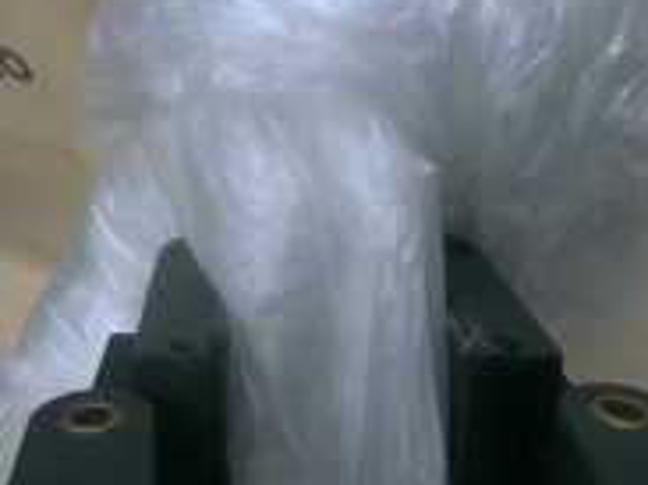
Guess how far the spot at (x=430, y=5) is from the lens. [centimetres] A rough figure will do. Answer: approximately 9 cm
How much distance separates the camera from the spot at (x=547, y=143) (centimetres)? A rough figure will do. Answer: approximately 9 cm
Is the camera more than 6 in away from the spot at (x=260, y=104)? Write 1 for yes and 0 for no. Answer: 0
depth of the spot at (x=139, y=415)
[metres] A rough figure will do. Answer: approximately 0.07 m
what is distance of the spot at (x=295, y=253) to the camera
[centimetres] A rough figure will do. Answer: approximately 8 cm
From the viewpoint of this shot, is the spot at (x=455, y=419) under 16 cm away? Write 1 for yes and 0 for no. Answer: 1
